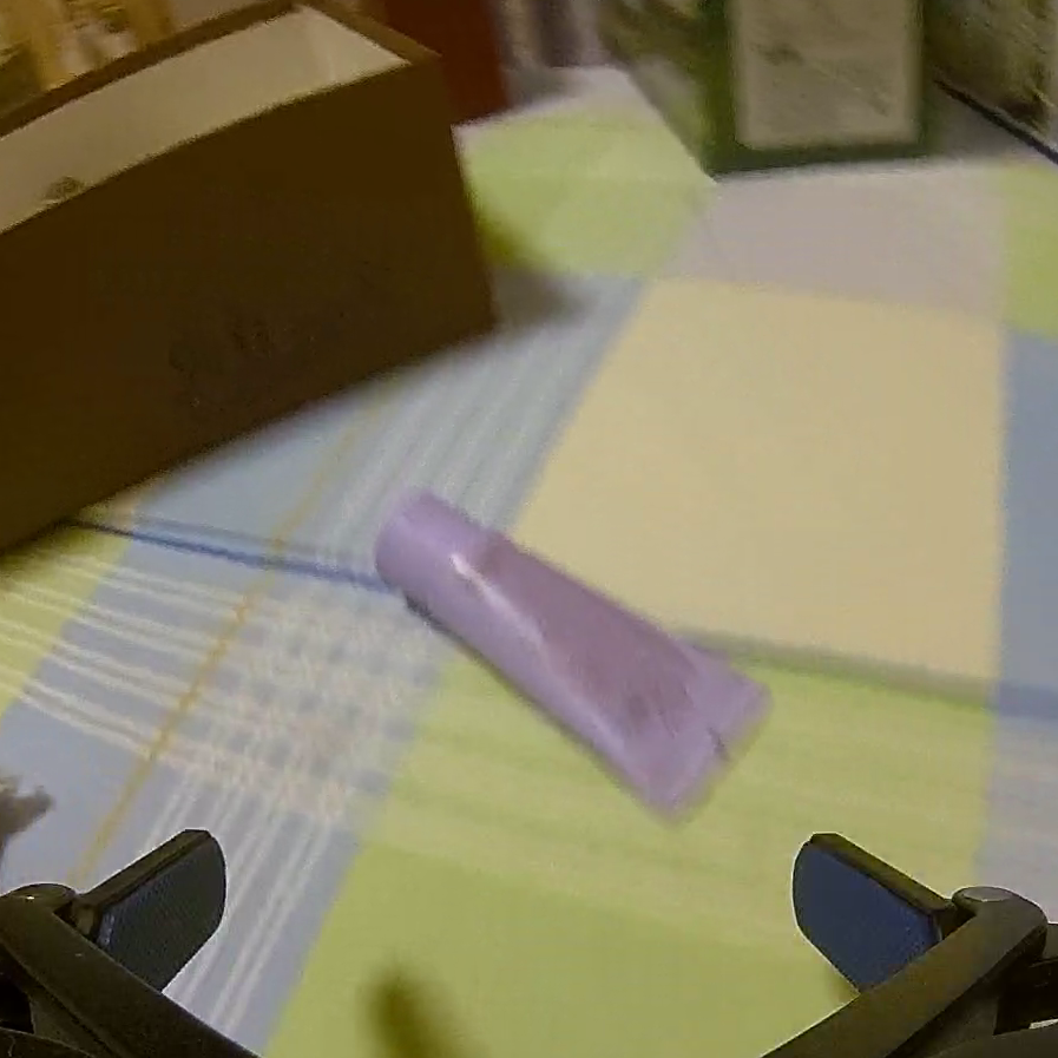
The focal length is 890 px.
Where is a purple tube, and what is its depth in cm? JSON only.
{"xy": [664, 709], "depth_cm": 21.9}
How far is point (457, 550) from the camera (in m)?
0.238
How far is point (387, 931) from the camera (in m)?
0.203
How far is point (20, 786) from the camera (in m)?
0.249
